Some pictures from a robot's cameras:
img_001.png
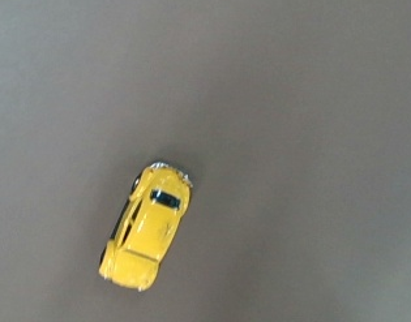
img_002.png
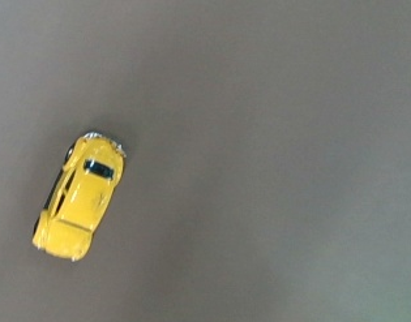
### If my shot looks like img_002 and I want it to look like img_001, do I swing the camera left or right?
Left

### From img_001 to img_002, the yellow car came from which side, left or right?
Right

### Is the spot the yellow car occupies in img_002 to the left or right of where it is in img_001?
Left

